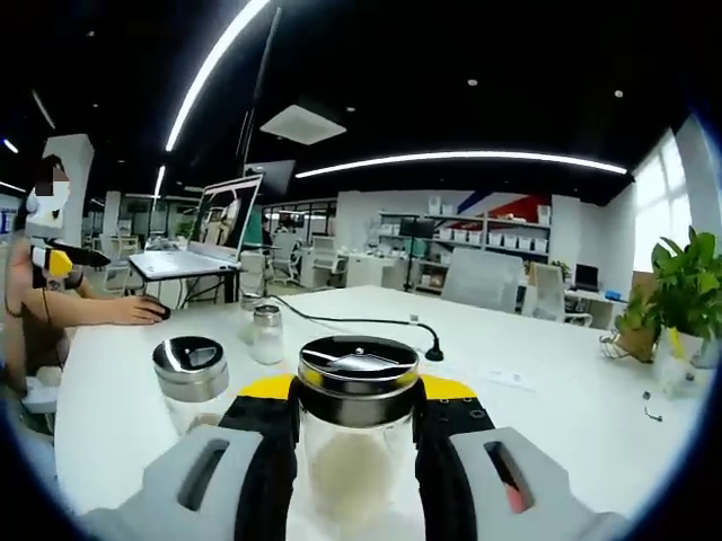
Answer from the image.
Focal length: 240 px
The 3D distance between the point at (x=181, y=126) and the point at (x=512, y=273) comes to 424 centimeters.
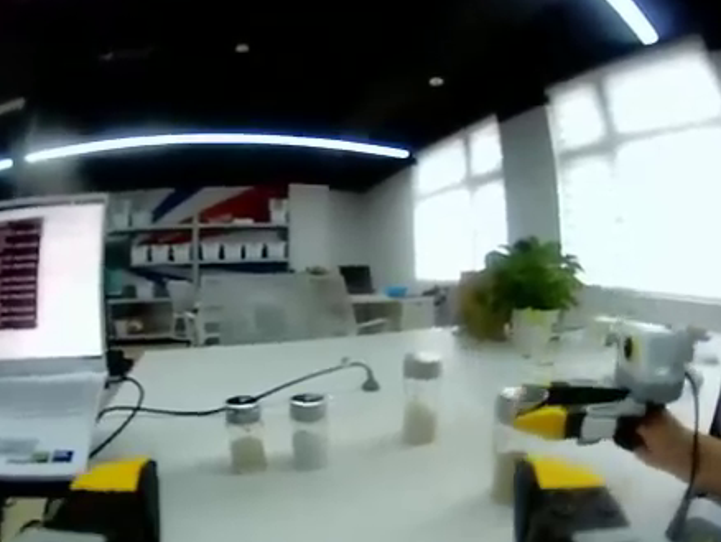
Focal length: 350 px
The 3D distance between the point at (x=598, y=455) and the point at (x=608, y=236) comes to 244 centimeters.
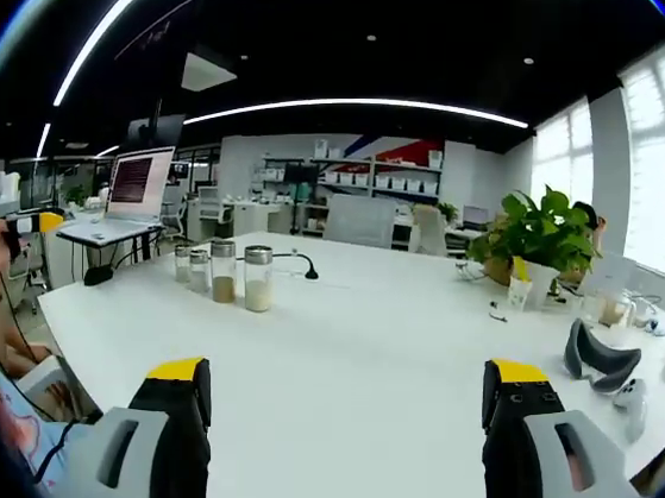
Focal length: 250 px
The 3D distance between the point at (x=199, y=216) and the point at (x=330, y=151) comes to 311 centimeters.
